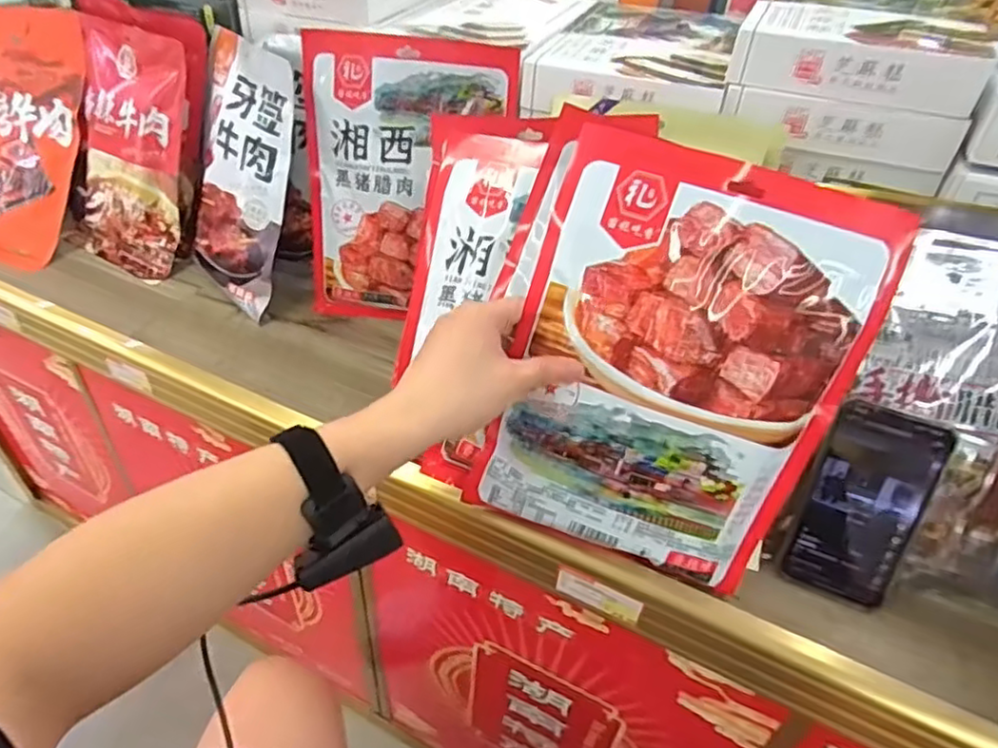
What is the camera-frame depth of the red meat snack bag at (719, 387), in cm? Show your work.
Opposite edges: (755, 164), (624, 551)
Actual size parallel to the image plane ≈ 28.7 cm
Size in the image = √((755 - 624)² + (551 - 164)²) = 409 px
Focal length ≈ 650 px
Distance = focal length × actual size / size in the image = 650 × 28.7 / 409 = 45.6 cm
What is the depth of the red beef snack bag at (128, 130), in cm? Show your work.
Opposite edges: (133, 25), (133, 276)
Actual size parallel to the image plane ≈ 32.1 cm
Size in the image = 276 - 25 = 251 px
Distance = focal length × actual size / size in the image = 650 × 32.1 / 251 = 83.1 cm
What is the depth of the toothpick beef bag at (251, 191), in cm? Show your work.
Opposite edges: (257, 43), (236, 304)
Actual size parallel to the image plane ≈ 30.2 cm
Size in the image = √((257 - 236)² + (304 - 43)²) = 262 px
Distance = focal length × actual size / size in the image = 650 × 30.2 / 262 = 74.9 cm
